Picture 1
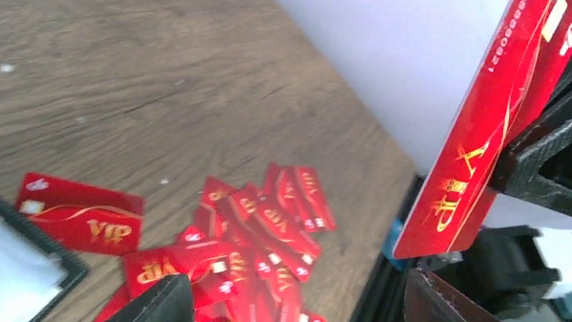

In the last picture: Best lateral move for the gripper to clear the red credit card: right.
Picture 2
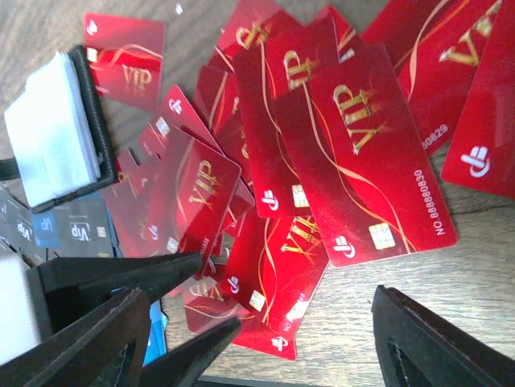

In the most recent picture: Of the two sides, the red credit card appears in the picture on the left.
